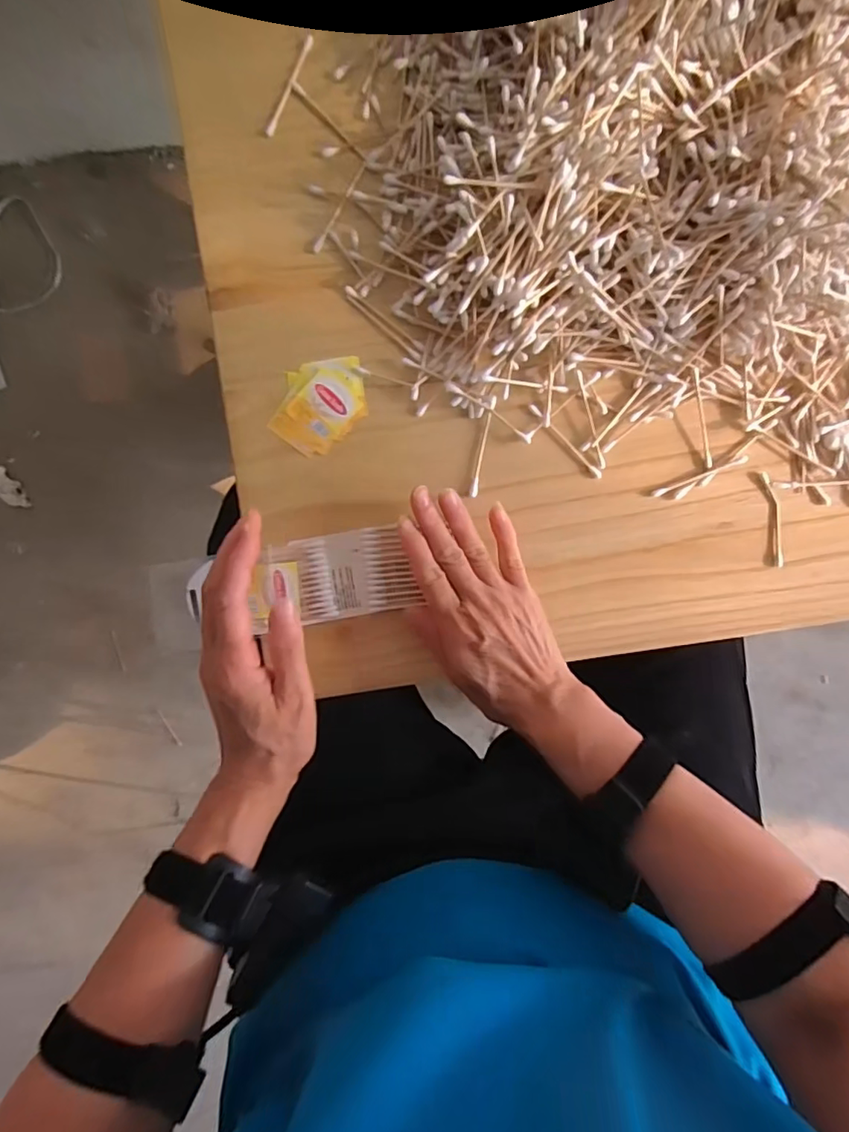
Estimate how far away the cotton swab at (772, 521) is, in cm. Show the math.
Edges: (762, 471), (776, 567)
Actual span ≈ 7.2 cm
Span in pixels = √((776 − 762)² + (567 − 471)²) = 97 px
Focal length ≈ 550 px
Distance from the camera = focal length × actual span ÷ span in pixels = 550 × 7.2 ÷ 97 = 40.8 cm
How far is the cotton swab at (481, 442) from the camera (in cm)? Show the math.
Edges: (491, 399), (472, 498)
Actual span ≈ 7.3 cm
Span in pixels = √((491 − 472)² + (498 − 399)²) = 101 px
Distance from the camera = focal length × actual span ÷ span in pixels = 550 × 7.3 ÷ 101 = 39.8 cm
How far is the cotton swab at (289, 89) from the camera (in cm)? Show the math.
Edges: (312, 33), (266, 137)
Actual span ≈ 7.9 cm
Span in pixels = √((312 − 266)² + (137 − 33)²) = 114 px
Distance from the camera = focal length × actual span ÷ span in pixels = 550 × 7.9 ÷ 114 = 38.1 cm
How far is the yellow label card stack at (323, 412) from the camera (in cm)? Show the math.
Edges: (317, 361), (317, 455)
Actual span ≈ 6.9 cm
Span in pixels = 455 − 361 = 94 px
Distance from the camera = focal length × actual span ÷ span in pixels = 550 × 6.9 ÷ 94 = 40.4 cm
